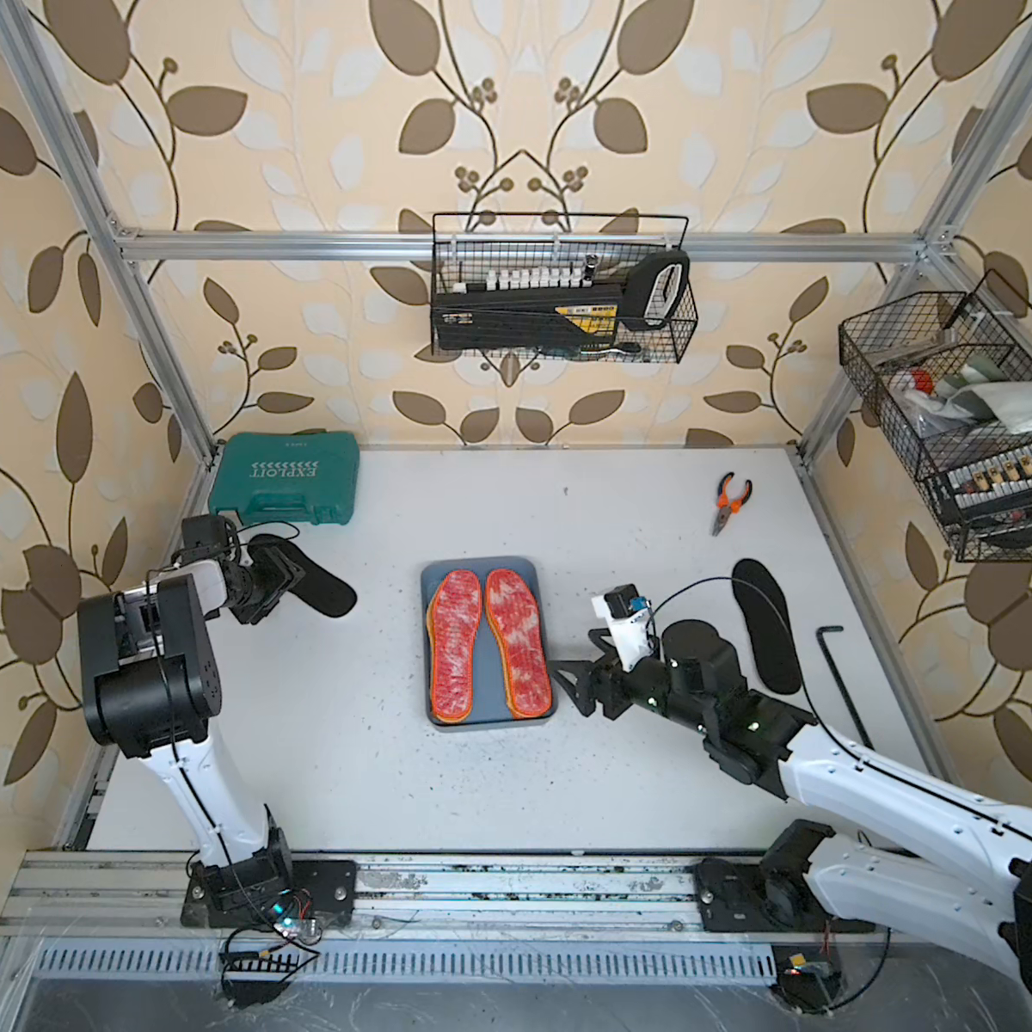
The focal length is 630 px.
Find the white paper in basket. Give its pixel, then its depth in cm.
(1018, 405), 65.3 cm
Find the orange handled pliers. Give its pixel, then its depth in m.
(726, 505), 1.131 m
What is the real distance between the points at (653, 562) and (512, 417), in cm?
37.9
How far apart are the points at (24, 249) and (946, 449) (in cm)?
113.1
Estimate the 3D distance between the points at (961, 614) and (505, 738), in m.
0.67
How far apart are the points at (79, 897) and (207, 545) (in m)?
0.45
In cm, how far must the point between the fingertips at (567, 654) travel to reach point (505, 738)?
16.9
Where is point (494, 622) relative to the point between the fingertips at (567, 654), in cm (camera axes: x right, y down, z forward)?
-8.6, -1.4, 15.6
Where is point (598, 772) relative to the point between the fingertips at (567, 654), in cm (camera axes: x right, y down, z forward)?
4.9, 16.9, 4.1
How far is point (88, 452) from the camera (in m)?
0.91
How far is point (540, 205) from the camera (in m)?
0.90
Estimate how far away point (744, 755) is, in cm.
60.2
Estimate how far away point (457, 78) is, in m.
0.79
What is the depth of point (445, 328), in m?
0.86
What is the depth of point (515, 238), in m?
0.92
